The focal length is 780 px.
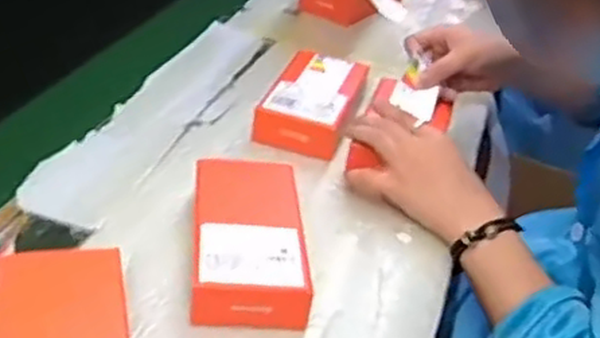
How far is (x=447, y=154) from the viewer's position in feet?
2.55

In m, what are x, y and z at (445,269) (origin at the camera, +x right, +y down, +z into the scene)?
(0.136, 0.094, 0.722)

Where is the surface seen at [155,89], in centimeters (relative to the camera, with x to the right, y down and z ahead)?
(-17.7, -9.7, 94.6)

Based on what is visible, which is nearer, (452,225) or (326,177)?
(452,225)

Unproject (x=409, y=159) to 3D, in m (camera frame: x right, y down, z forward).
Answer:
(0.110, -0.009, 0.785)

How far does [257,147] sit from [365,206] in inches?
5.69

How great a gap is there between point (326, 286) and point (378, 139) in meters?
0.19

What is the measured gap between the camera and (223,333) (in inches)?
23.97

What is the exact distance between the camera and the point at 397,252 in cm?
73.8

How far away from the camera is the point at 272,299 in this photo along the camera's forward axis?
0.61m

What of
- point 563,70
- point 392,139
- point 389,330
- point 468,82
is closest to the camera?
point 389,330

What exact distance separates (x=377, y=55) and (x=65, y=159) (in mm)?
577

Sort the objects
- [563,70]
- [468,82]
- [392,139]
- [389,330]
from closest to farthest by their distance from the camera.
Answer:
1. [389,330]
2. [392,139]
3. [563,70]
4. [468,82]

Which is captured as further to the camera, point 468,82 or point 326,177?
point 468,82

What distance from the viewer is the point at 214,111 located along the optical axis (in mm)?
938

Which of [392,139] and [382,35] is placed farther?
[382,35]

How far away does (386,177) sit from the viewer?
2.581ft

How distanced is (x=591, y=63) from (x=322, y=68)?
32.2 cm

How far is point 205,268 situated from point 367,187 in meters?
0.26

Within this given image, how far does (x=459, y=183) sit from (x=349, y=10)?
531 mm

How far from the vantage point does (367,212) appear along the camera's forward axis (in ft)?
2.64

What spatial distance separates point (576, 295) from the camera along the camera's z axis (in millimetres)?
683

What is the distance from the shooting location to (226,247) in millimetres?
633
